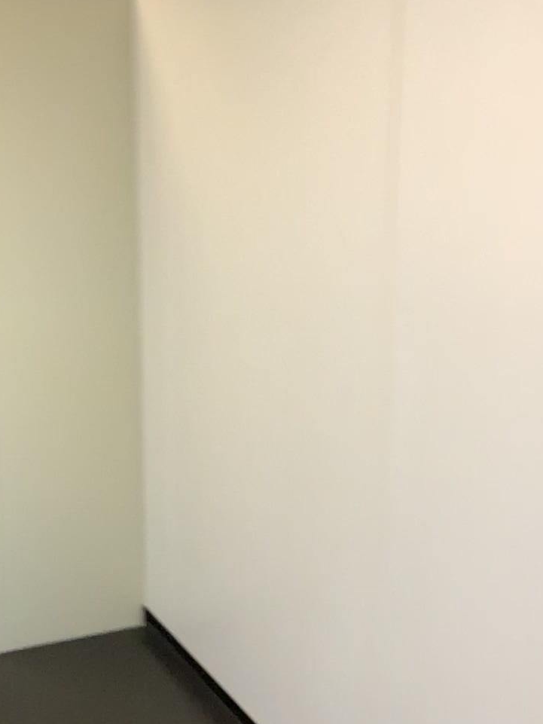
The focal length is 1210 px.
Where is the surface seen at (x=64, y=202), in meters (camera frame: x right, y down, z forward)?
(-0.59, -0.45, 3.42)

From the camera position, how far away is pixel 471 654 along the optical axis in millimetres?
2113

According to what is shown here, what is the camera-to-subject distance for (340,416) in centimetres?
244

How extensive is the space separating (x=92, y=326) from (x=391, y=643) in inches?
60.6

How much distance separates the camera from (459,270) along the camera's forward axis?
2037mm

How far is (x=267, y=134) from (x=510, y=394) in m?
0.92

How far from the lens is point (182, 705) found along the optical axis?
3.23 m

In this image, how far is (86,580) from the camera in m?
3.69

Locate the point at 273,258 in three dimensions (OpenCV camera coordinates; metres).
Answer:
(0.00, -0.22, 2.62)

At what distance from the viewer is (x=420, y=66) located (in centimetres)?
207

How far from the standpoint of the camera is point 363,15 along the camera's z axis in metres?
2.21

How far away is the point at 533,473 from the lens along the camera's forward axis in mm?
1917

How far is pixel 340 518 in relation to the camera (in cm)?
248

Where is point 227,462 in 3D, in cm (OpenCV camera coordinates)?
(-11, 25, 294)
